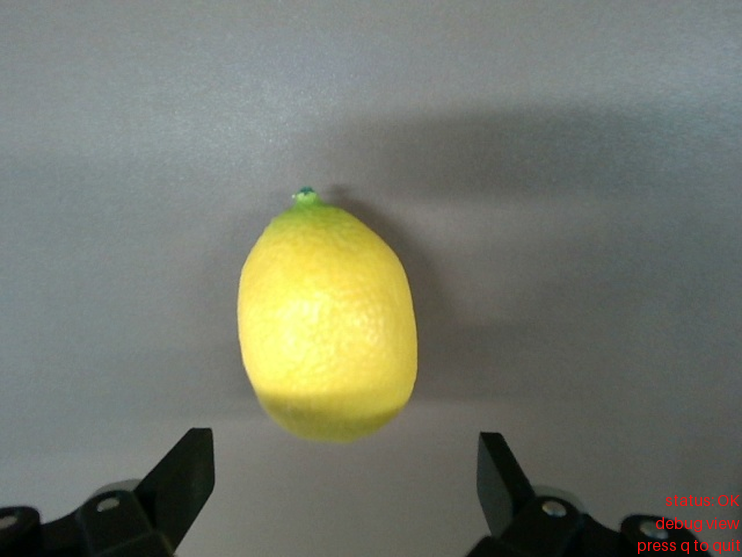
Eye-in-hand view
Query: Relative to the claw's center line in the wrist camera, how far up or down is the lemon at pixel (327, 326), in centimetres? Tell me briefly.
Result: Roughly 5.3 centimeters up.
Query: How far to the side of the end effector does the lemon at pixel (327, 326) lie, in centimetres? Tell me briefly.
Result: 0.3 centimeters left, approximately.
